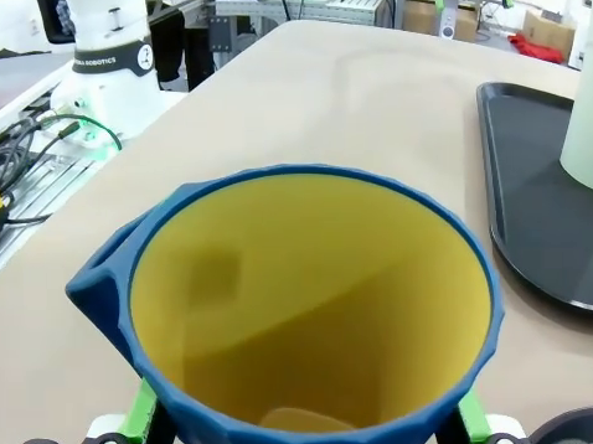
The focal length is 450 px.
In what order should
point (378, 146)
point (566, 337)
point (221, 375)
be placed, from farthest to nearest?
point (378, 146) > point (566, 337) > point (221, 375)

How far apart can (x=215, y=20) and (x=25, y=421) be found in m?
1.66

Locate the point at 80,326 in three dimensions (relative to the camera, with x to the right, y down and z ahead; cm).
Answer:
(-11.7, 5.5, 21.8)

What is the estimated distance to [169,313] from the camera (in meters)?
0.11

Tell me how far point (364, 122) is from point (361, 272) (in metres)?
0.29

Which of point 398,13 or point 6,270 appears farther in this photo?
point 398,13

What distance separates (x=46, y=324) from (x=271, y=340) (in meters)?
0.15

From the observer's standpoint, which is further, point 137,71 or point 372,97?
point 137,71

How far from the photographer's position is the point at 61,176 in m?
0.58

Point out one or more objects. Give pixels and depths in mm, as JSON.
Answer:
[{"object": "mug", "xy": [310, 340], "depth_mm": 146}]

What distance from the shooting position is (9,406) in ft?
0.58

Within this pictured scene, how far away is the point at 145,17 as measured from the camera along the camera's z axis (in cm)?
57.5

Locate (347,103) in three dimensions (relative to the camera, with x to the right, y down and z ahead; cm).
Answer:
(5.0, -11.6, 42.7)

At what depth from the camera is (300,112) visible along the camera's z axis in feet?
1.35

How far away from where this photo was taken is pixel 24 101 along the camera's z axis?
671 mm

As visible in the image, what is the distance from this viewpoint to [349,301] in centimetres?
13.4

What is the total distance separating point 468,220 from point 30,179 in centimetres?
58.4

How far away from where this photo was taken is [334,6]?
4.640 ft
